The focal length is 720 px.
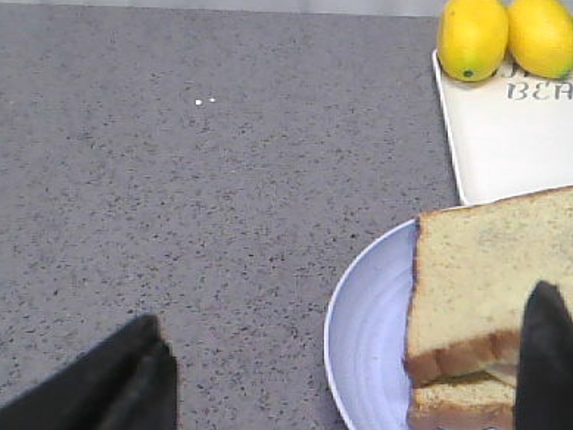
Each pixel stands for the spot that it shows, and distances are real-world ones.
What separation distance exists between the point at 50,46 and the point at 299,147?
0.282m

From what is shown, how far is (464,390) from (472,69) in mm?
332

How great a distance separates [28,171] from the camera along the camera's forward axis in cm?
54.5

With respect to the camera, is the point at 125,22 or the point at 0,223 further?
the point at 125,22

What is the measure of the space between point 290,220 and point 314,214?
1.7 centimetres

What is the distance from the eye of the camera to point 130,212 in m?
0.504

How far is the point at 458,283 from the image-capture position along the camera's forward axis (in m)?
0.359

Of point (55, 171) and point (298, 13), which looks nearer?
point (55, 171)

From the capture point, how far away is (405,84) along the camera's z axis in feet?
2.058

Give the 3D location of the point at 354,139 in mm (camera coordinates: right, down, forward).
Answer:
(53, -60, 563)

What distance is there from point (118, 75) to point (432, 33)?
11.78 inches

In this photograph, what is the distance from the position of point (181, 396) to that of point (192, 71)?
13.72 inches

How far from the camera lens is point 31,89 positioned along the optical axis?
24.99 inches

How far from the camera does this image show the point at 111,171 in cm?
54.2

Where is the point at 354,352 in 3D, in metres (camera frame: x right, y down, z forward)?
(0.036, 0.073, 0.379)

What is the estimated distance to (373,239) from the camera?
1.551 feet

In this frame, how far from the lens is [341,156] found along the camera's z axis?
547mm

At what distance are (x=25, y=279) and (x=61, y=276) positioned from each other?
2.0 centimetres

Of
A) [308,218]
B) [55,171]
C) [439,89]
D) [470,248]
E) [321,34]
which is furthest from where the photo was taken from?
[321,34]

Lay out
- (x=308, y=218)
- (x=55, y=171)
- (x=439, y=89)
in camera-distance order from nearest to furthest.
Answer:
1. (x=308, y=218)
2. (x=55, y=171)
3. (x=439, y=89)

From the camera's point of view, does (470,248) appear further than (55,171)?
No

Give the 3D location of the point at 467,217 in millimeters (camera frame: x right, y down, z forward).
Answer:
(99, 1, 388)

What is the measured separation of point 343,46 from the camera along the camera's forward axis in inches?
27.03
